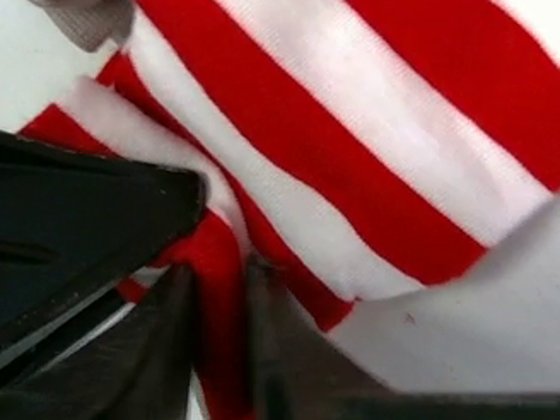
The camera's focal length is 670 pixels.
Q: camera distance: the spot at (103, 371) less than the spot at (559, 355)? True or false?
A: True.
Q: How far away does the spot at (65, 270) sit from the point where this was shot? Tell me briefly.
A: 12.9cm.
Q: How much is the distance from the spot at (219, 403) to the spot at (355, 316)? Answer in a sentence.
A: I get 3.7cm.
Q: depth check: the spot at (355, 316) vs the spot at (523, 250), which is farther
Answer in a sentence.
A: The spot at (355, 316), it's more distant.
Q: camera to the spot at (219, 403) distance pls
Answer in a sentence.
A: The spot at (219, 403) sits about 13.5cm away.
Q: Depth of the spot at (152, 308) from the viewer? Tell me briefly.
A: Around 11.0cm.
